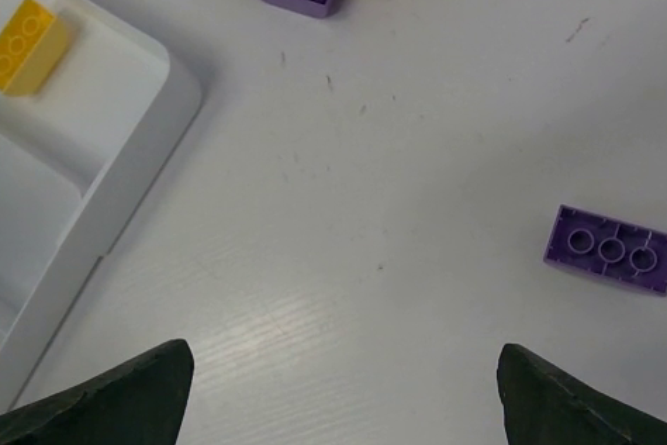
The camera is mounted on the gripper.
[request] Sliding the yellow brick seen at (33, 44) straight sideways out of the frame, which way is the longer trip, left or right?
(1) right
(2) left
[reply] 1
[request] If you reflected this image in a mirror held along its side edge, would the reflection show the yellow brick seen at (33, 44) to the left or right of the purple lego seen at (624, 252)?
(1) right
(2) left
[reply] 1
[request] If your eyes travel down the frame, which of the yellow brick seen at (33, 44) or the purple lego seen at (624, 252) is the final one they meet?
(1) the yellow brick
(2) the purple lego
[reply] 2
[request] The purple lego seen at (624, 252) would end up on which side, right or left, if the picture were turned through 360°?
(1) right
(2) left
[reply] 1
